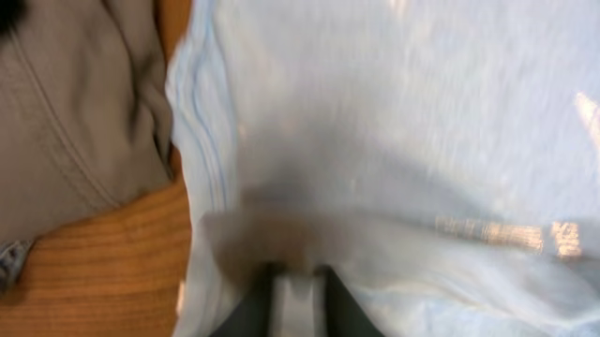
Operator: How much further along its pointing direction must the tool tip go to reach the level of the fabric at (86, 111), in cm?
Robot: Estimated 5.1 cm.
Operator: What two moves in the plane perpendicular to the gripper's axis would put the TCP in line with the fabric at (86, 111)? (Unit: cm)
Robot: Move the gripper 8.7 cm left and 3.9 cm up.
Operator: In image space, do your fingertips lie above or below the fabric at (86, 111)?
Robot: The fingertips appear below the fabric at (86, 111) in the picture.
